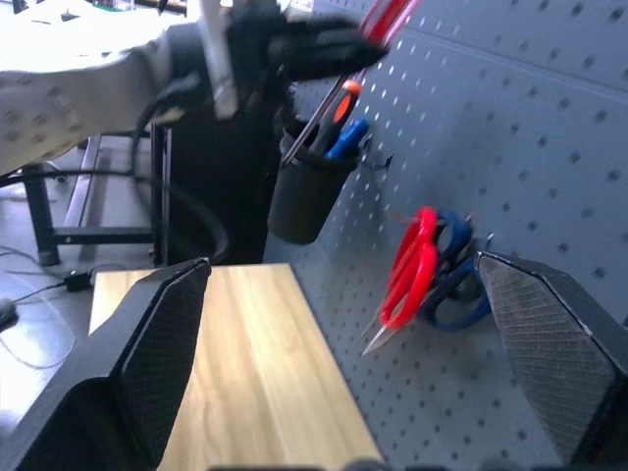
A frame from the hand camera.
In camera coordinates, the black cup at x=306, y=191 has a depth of 39.3 centimetres.
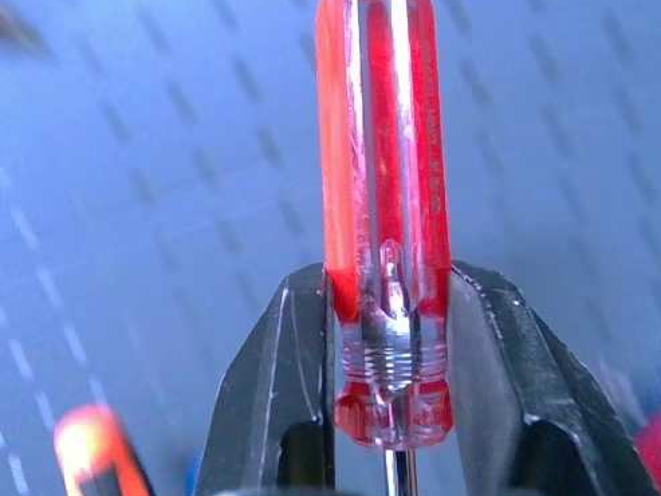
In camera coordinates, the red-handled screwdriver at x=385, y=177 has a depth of 9.6 centimetres.
